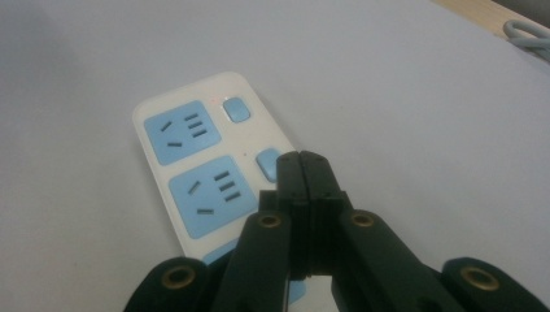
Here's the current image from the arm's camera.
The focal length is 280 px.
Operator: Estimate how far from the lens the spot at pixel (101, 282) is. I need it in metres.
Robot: 0.142 metres
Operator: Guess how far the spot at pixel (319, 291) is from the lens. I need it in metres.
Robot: 0.116 metres
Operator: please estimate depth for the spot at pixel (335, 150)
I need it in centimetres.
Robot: 18.6 centimetres
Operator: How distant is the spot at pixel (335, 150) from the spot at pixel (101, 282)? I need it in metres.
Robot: 0.151 metres
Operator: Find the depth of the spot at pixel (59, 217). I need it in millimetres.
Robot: 157 millimetres
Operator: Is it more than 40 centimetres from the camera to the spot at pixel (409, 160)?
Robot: no
